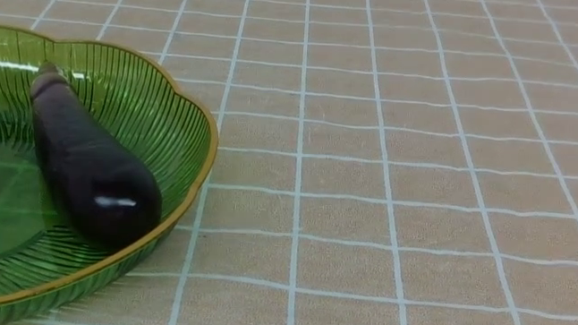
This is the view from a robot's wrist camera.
Operator: Pick the nearer of pixel (267, 35) and pixel (93, 249).
A) pixel (267, 35)
B) pixel (93, 249)
Robot: B) pixel (93, 249)
Operator: Pick the nearer of pixel (315, 107) and pixel (56, 194).
A) pixel (56, 194)
B) pixel (315, 107)
Robot: A) pixel (56, 194)
Operator: Pick the nearer of pixel (63, 154) and pixel (12, 29).
A) pixel (63, 154)
B) pixel (12, 29)
Robot: A) pixel (63, 154)
Operator: dist pixel (315, 107) to pixel (267, 35)?
A) 19.0cm
B) 11.3cm
C) 31.7cm
Robot: B) 11.3cm
Operator: what depth is pixel (282, 110) at
A) 50.7cm
B) 83.8cm
Robot: A) 50.7cm
